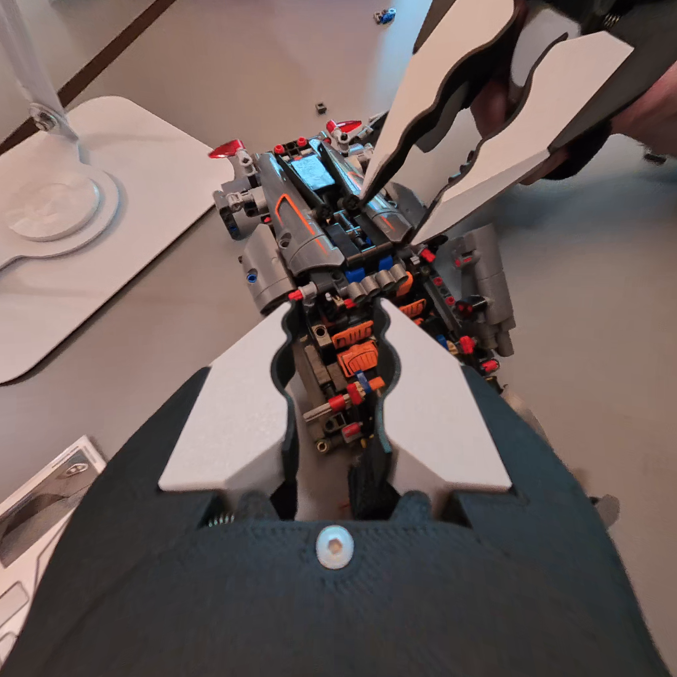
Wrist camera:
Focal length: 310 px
Input: What is the distance between the surface at 584,378 and the surface at 383,572, measured point to point? I need it in mm. Format: JSON
Output: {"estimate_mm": 210}
Input: Camera-to-surface at 104,45 range? I need it in mm. Format: JSON
Output: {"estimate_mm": 301}
Input: If I'm looking through this camera, how far away is the surface at 584,378? I need it in mm. Format: JSON
Output: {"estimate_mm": 195}
Input: I need to know: is the surface at 383,572 nearer the camera than the surface at 96,328 is? Format: JSON
Output: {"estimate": true}
